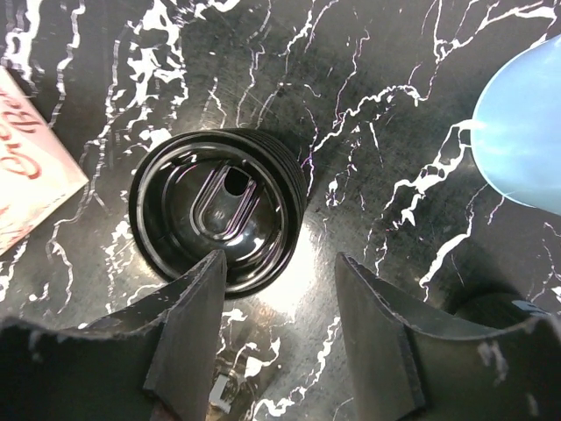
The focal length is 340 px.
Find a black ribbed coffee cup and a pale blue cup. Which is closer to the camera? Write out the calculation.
Black ribbed coffee cup: pixel (217, 210), depth ≈ 19.0 cm
Pale blue cup: pixel (526, 132), depth ≈ 16.7 cm
Compare the depths: 16.7 < 19.0
Closer to the camera: pale blue cup
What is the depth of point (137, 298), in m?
0.29
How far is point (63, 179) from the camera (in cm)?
25.7
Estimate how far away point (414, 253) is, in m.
0.25
